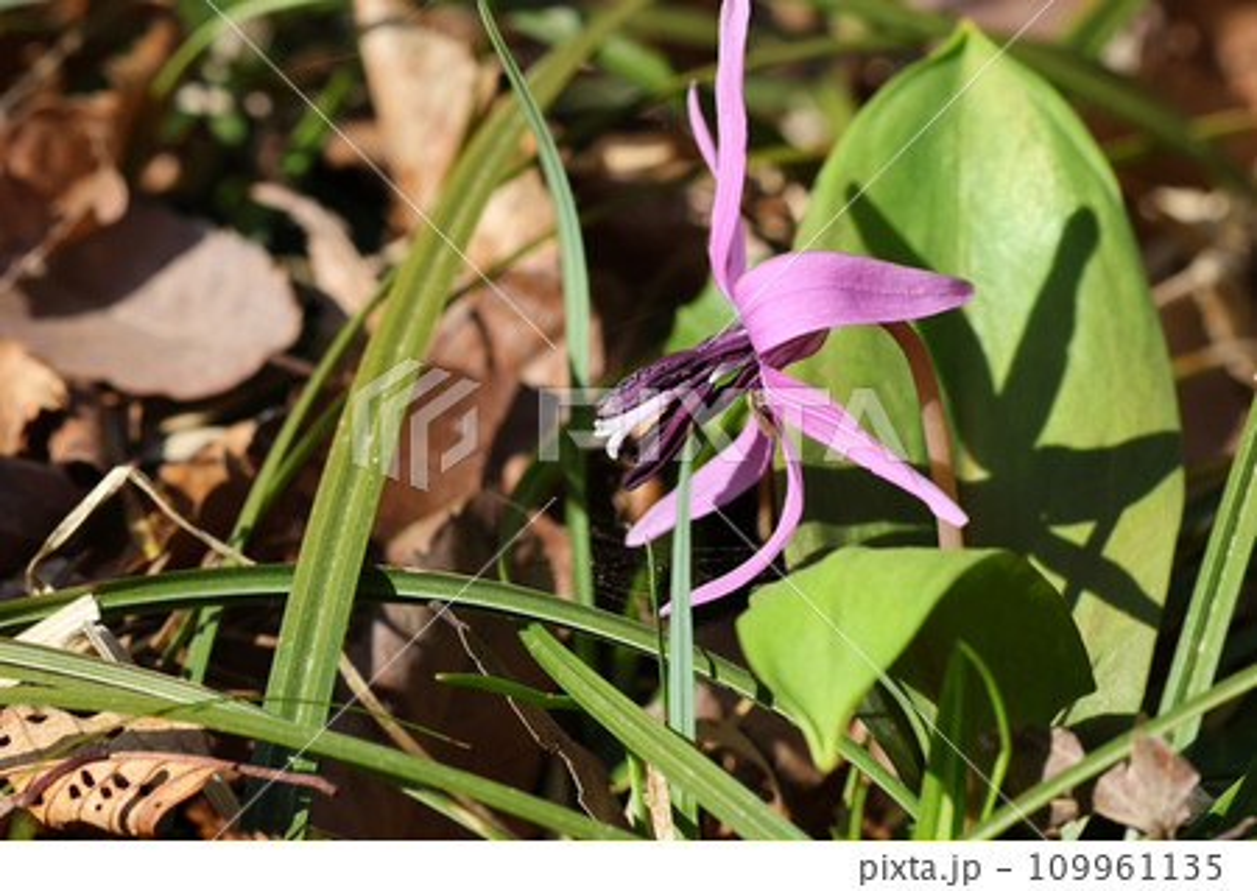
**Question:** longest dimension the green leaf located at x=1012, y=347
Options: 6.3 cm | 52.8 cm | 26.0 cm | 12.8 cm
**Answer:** 12.8 cm

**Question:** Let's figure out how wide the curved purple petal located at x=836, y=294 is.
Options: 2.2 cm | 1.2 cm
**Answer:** 1.2 cm

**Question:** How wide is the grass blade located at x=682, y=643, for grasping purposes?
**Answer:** 0.4 cm

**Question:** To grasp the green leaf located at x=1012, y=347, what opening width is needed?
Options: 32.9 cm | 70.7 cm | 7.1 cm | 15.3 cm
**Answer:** 7.1 cm

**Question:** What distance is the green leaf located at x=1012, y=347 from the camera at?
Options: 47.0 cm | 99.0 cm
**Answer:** 47.0 cm

